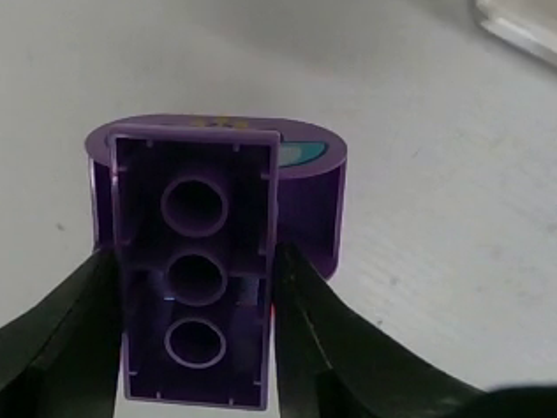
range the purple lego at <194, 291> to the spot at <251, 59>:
13cm
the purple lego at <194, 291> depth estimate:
14cm
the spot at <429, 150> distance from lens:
24cm
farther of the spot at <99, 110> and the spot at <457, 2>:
the spot at <99, 110>
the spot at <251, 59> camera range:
25cm
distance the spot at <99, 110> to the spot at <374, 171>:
11cm
